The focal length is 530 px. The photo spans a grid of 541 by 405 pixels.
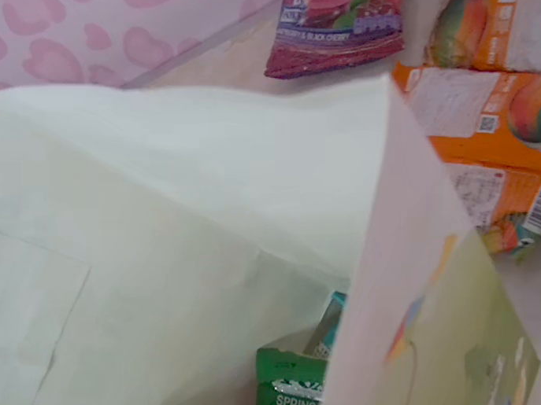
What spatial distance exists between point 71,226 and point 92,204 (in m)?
0.01

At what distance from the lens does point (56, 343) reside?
184 millimetres

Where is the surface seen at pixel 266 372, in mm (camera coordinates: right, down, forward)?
(-2, 76, 240)

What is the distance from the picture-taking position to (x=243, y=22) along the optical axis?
2.055 feet

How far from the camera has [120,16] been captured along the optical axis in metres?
0.65

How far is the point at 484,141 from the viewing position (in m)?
0.37

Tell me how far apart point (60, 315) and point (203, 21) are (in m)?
0.52

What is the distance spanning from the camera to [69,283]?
0.18m

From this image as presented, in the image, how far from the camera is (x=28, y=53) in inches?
27.05

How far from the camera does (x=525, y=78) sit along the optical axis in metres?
0.39

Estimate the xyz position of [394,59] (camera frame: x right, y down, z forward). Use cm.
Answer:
(10.8, -11.1, 49.0)

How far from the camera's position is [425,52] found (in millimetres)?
443

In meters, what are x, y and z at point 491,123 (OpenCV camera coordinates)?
(0.150, -0.046, 0.376)

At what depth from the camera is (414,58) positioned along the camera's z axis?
1.569 ft
